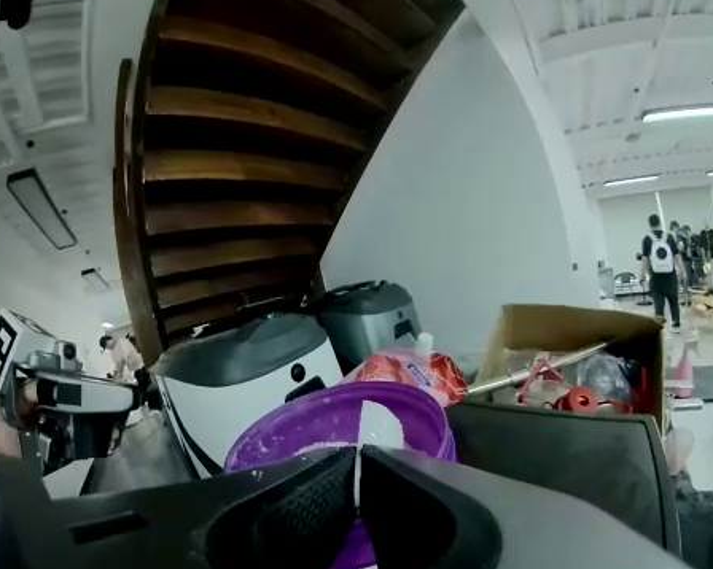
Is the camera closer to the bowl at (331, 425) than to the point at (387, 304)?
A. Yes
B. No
A
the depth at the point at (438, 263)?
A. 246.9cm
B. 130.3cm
B
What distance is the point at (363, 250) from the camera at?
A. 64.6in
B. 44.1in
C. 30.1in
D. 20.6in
A
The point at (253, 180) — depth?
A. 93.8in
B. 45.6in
B
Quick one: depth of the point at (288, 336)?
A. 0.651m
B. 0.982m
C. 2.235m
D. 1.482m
A
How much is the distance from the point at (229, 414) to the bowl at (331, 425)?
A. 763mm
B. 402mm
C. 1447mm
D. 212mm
B
